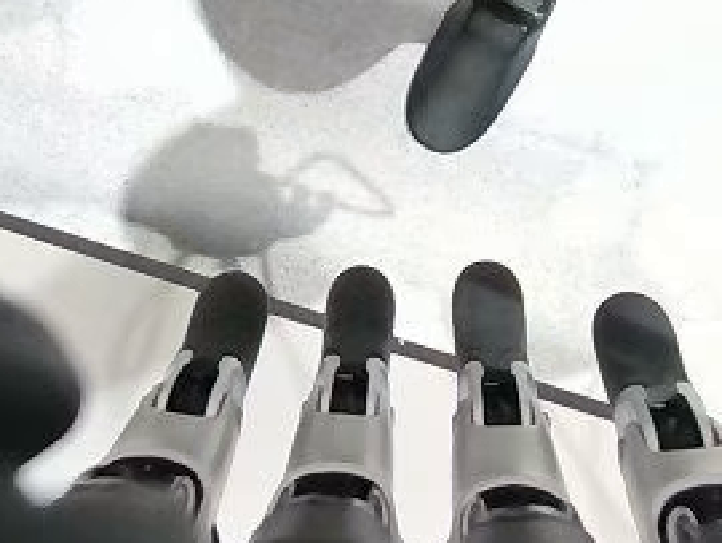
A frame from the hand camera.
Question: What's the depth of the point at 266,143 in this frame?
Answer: about 59.6 centimetres

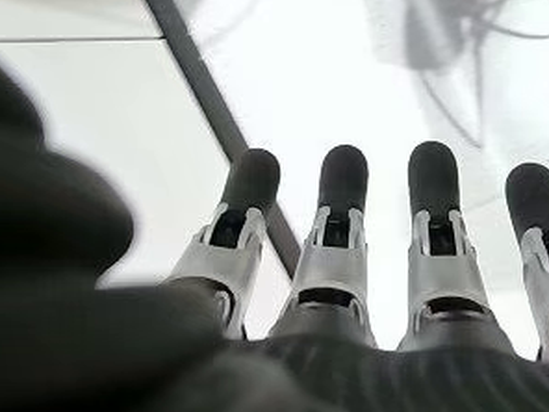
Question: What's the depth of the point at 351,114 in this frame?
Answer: about 60.7 centimetres

